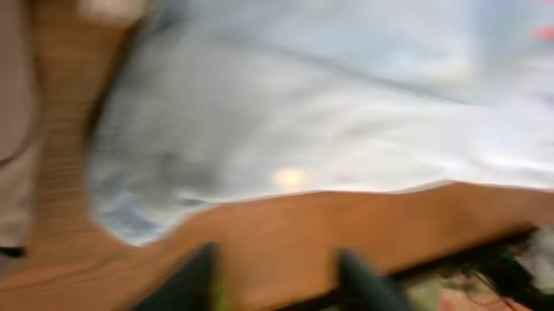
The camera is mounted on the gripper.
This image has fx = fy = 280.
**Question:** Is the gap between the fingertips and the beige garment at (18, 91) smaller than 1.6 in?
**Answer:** no

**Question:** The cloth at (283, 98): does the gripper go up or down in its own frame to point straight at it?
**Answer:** up

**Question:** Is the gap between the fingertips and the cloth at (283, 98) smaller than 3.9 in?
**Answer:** yes

